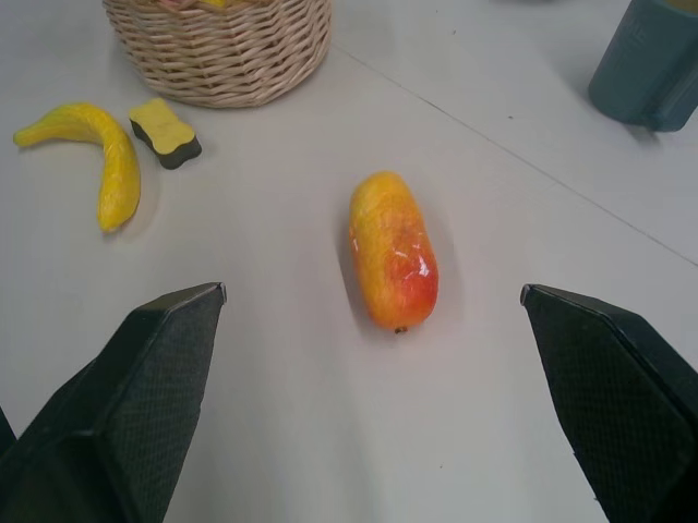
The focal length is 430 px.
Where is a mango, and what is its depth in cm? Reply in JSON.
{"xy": [393, 250], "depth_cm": 26.1}
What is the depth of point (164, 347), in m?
0.07
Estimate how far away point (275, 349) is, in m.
0.27
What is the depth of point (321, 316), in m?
0.28
